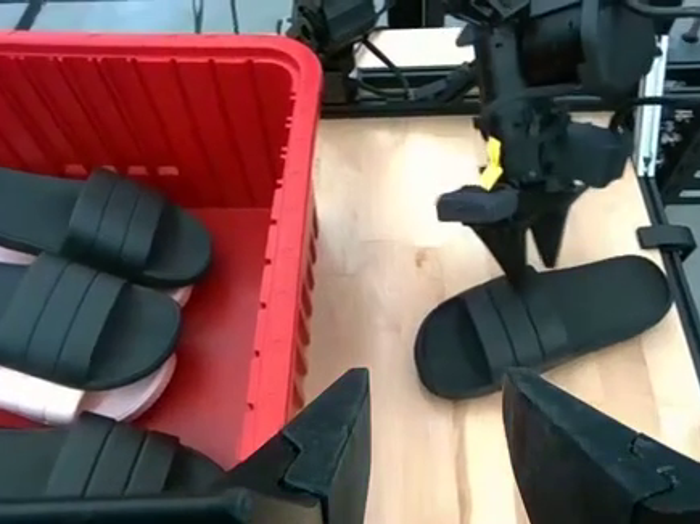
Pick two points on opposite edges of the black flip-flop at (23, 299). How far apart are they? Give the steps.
Actual size ≈ 8.5 cm
Edge pixels: (6, 366), (35, 258)
Size in the image = √((35 - 6)² + (366 - 258)²) = 112 px
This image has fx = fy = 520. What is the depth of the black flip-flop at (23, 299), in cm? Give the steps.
Distance from the camera = focal length × actual size / size in the image = 520 × 8.5 / 112 = 39.5 cm
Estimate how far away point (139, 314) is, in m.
0.45
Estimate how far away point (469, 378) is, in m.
0.46
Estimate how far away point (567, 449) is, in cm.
7.6
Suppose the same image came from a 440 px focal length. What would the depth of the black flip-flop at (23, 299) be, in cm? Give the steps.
Distance from the camera = focal length × actual size / size in the image = 440 × 8.5 / 112 = 33.4 cm
